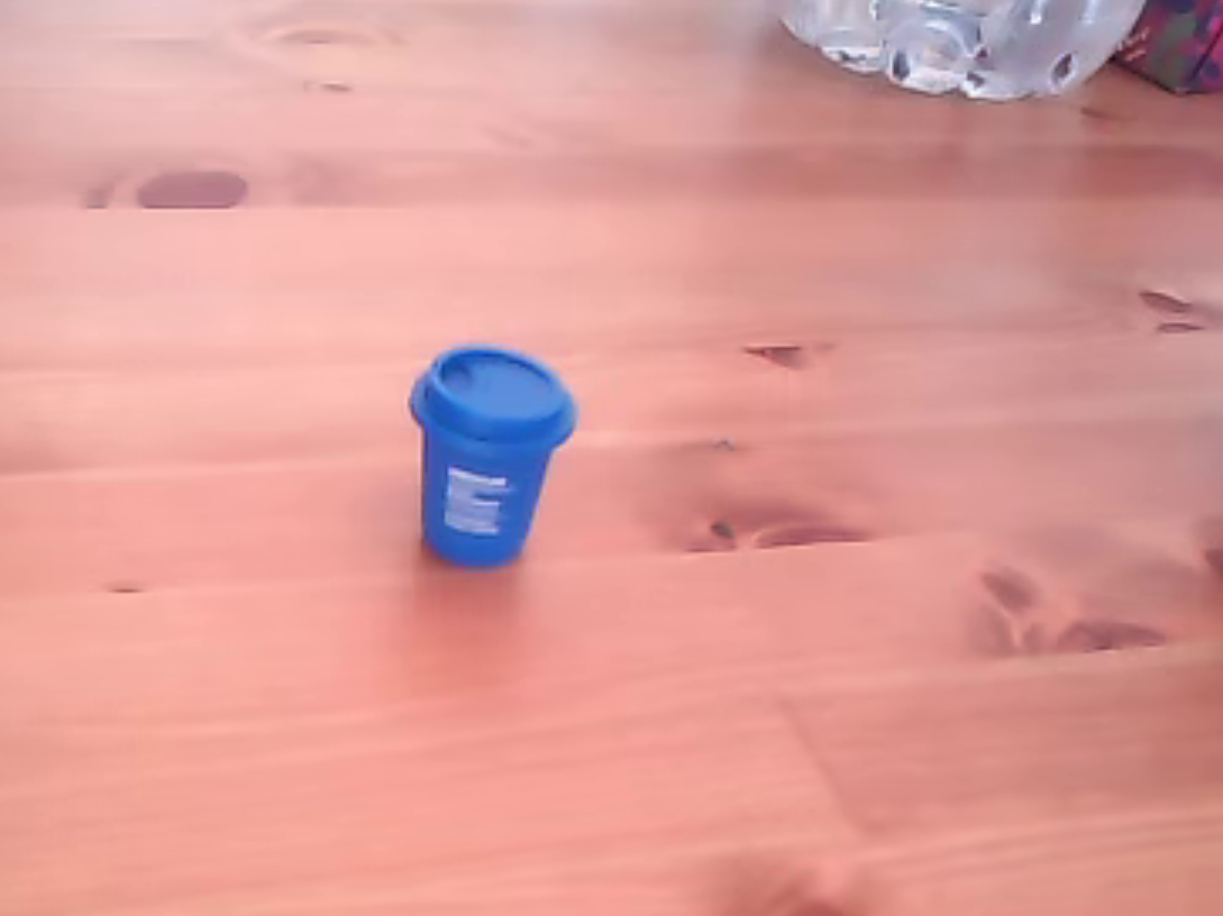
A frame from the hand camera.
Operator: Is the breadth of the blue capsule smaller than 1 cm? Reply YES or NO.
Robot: NO
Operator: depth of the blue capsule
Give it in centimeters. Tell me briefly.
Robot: The camera is 32.4 cm from the blue capsule.
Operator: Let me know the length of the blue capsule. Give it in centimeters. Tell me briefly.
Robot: That's around 4.9 cm.
